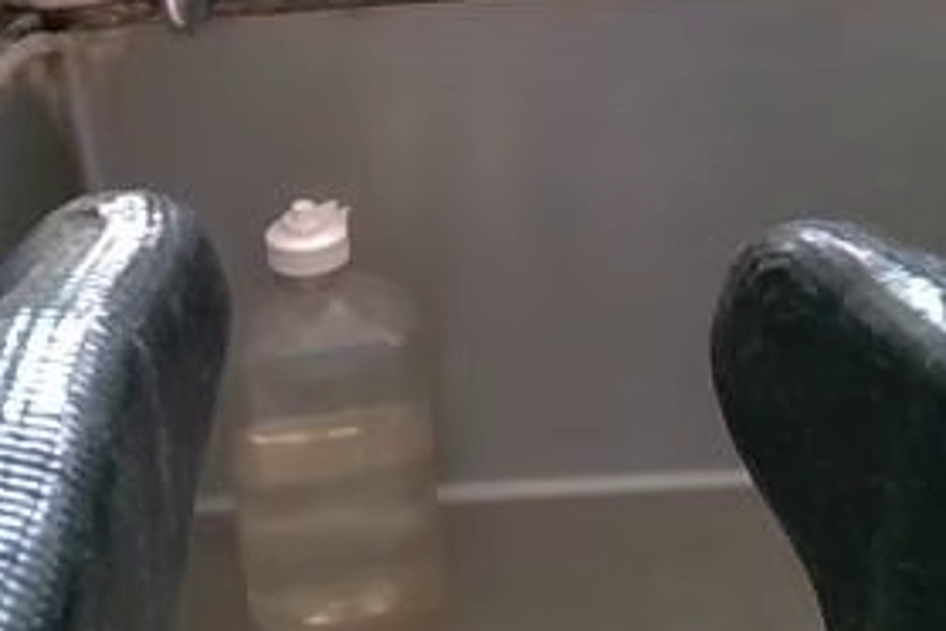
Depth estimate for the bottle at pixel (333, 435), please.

500 mm

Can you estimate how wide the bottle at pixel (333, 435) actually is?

72 mm

